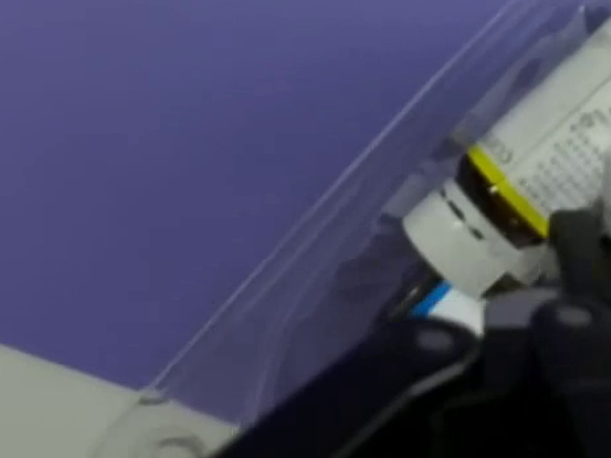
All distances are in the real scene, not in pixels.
Question: What is the direct line distance between point <425, 233> and point <219, 9>? Round it.
Answer: around 8 cm

Question: Need the farther of point <568, 248> and point <138, 454> from the camera.
Answer: point <138, 454>

Question: Depth to point <219, 9>, please. Round it.
Answer: around 23 cm

